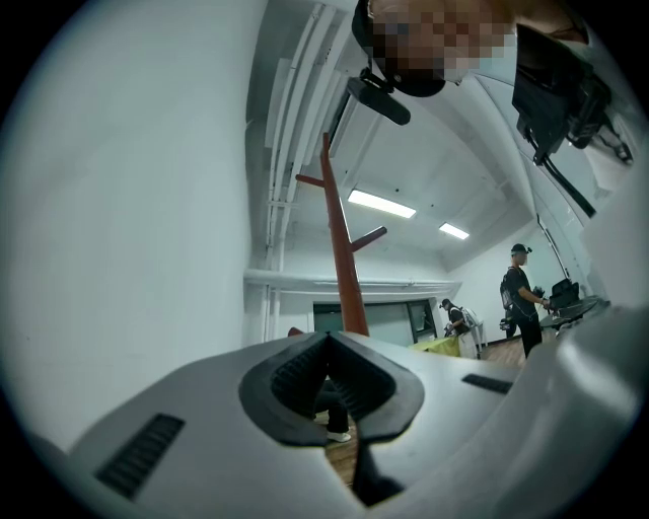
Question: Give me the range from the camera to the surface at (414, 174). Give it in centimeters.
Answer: ~207.8 cm.

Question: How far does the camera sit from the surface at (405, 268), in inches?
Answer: ~130.8 in.

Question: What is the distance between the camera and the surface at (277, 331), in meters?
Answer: ~1.927 m.

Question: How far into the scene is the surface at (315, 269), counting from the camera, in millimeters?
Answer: ~2549 mm.

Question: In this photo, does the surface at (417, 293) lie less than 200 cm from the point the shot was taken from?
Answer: Nope.

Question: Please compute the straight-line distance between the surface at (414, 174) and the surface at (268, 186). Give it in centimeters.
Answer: ~224.9 cm.

